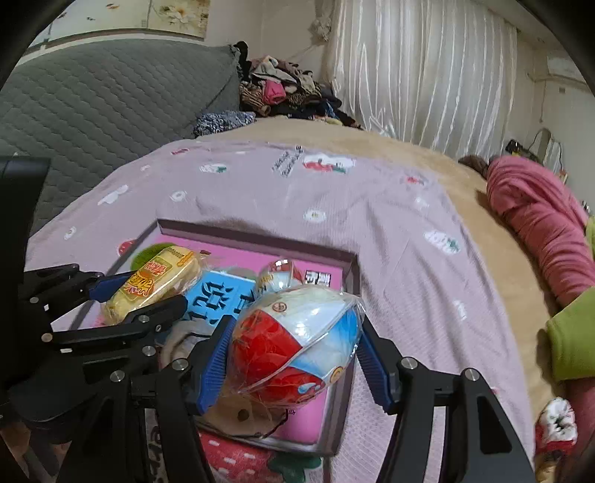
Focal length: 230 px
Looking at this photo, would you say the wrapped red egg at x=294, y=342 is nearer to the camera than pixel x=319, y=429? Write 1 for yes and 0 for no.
1

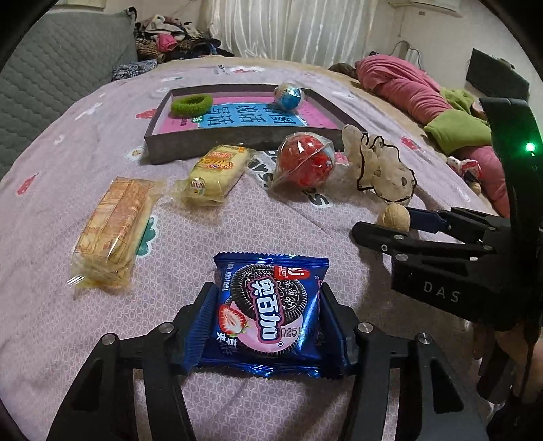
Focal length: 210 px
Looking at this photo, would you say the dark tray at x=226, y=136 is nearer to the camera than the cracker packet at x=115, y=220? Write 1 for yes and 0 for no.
0

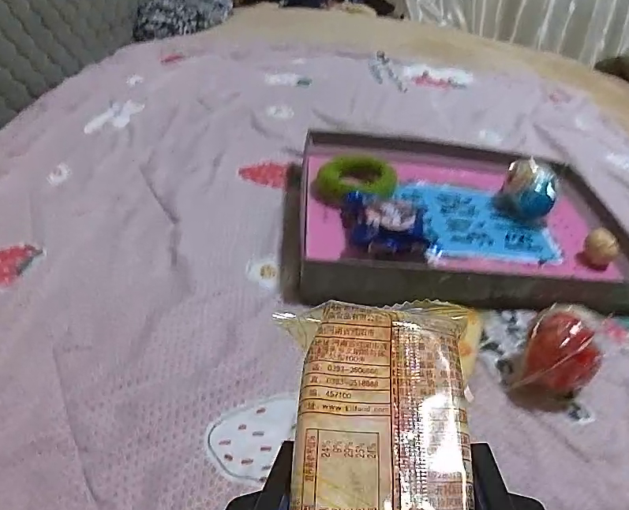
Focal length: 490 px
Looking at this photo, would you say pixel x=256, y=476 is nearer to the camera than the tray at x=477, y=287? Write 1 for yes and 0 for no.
1

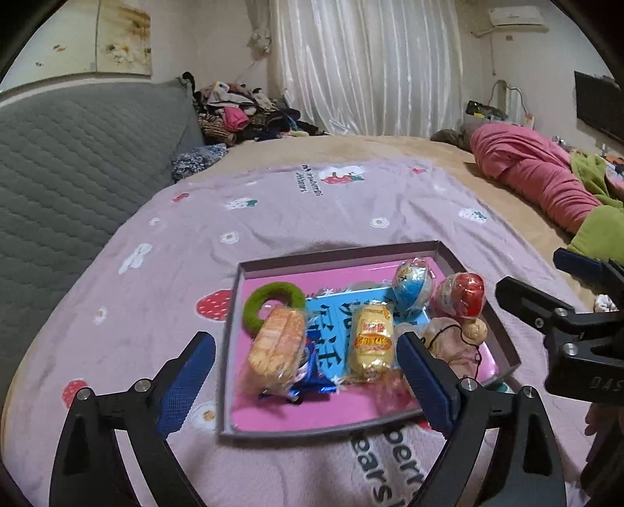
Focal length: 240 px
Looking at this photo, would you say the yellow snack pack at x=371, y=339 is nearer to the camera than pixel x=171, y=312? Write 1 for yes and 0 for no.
1

